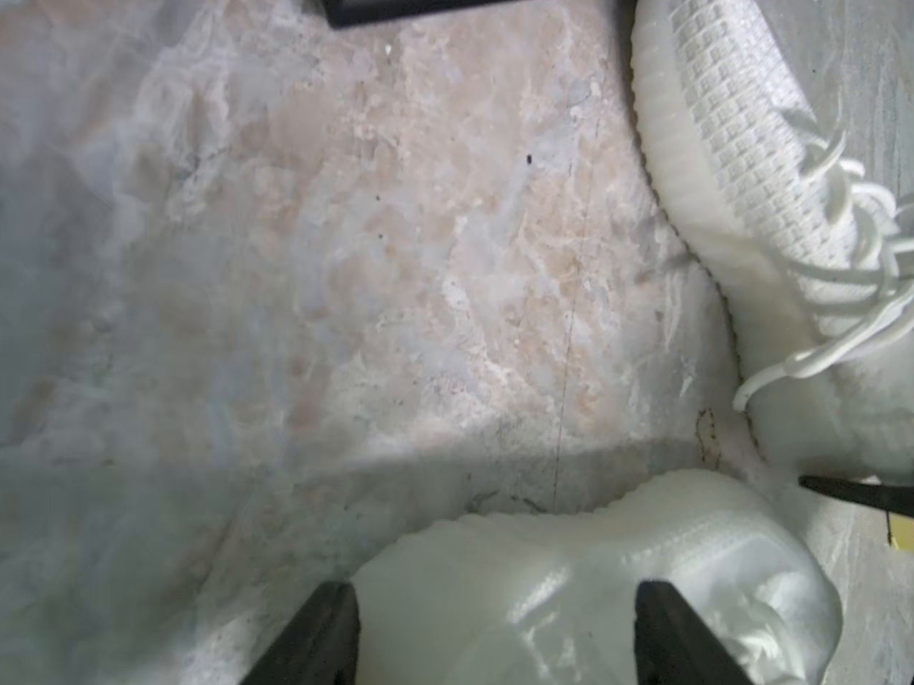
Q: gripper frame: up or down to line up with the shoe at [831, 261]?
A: up
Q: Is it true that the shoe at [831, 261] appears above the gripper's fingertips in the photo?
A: yes
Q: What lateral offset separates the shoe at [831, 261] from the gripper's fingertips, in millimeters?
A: right 131mm
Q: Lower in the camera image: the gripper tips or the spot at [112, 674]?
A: the spot at [112, 674]
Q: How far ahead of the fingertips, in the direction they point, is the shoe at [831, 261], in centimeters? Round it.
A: 12cm
